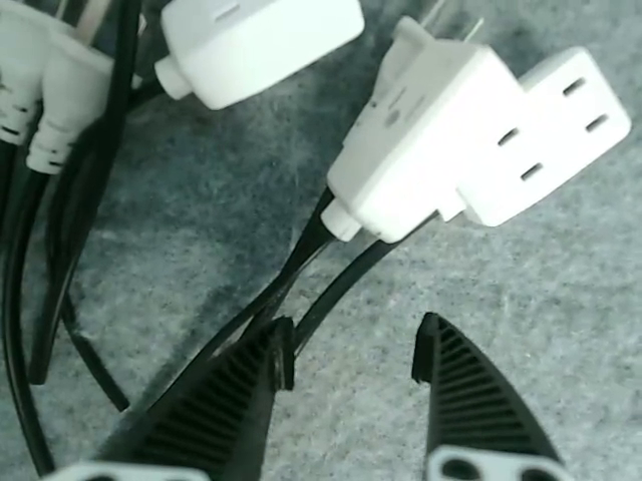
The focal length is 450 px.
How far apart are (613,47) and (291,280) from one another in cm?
12.5

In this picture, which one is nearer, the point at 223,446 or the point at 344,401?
the point at 223,446

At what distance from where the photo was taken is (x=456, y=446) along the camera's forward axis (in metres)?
0.080

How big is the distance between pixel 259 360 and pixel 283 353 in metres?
0.011

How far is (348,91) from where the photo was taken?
0.472 ft

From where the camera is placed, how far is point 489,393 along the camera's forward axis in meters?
0.093

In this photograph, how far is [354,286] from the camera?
15.5 cm

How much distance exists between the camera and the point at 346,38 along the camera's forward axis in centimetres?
11.7

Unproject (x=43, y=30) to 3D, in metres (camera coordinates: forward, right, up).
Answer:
(0.123, -0.079, 0.057)

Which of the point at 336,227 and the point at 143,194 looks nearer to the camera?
the point at 336,227

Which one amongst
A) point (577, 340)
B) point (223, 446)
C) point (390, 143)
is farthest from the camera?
point (577, 340)

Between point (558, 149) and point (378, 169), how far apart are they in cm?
5.6

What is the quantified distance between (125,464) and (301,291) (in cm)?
8.8

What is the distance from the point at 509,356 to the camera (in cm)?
16.0

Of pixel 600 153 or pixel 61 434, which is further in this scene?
pixel 61 434

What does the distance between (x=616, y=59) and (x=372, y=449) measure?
0.155 metres

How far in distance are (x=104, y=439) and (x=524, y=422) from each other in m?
0.148

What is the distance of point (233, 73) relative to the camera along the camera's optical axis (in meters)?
0.118

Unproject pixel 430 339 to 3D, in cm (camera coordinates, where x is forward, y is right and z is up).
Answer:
(11.3, 2.4, -2.4)

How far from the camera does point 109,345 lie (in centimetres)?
15.8

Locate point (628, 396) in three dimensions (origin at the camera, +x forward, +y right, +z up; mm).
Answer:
(163, 106, -56)

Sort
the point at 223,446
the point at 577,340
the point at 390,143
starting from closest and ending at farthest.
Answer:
the point at 223,446 → the point at 390,143 → the point at 577,340

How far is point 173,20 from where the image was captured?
0.117 meters
